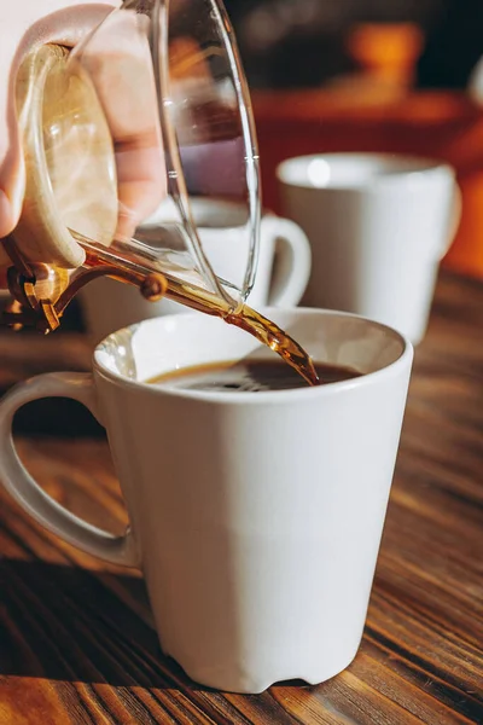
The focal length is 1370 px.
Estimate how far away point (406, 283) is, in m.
0.684
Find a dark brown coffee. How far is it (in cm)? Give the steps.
Pixel: (249, 377)
Edge pixels: (150, 380), (358, 372)
Size in pixels = √((358 - 150)² + (380 - 372)²) = 208 px
True size ≈ 7.4 cm
Depth = focal length × true size / size in pixels = 1370 × 7.4 / 208 = 48.7 cm
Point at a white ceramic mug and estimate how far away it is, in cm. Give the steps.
Pixel: (225, 257)
Edge pixels: (82, 311), (307, 241)
Size in pixels = √((307 - 82)² + (311 - 241)²) = 236 px
True size ≈ 10.4 cm
Depth = focal length × true size / size in pixels = 1370 × 10.4 / 236 = 60.4 cm
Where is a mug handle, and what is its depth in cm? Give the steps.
Pixel: (289, 262)
Edge pixels: (287, 219), (289, 306)
Size in pixels = √((289 - 287)² + (306 - 219)²) = 87 px
True size ≈ 4.0 cm
Depth = focal length × true size / size in pixels = 1370 × 4.0 / 87 = 63.0 cm
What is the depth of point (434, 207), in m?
0.681
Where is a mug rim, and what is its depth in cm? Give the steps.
Pixel: (261, 394)
Edge pixels: (94, 372), (411, 360)
Size in pixels = √((411 - 94)² + (372 - 360)²) = 317 px
True size ≈ 9.6 cm
Depth = focal length × true size / size in pixels = 1370 × 9.6 / 317 = 41.5 cm
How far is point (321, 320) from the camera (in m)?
0.481
